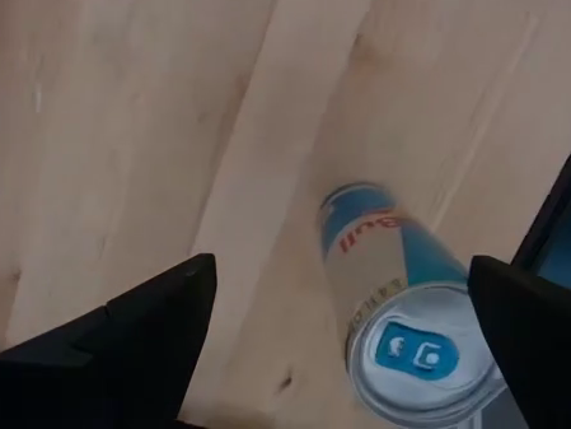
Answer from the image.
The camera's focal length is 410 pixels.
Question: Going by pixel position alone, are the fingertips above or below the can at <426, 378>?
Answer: In the image, the fingertips are above the can at <426, 378>.

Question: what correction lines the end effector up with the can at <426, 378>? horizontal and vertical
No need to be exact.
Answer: Shift it 0.03 m to the right and 0.04 m down.

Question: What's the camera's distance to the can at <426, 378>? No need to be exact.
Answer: About 0.13 m.

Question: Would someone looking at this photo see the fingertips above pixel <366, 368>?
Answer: Yes.

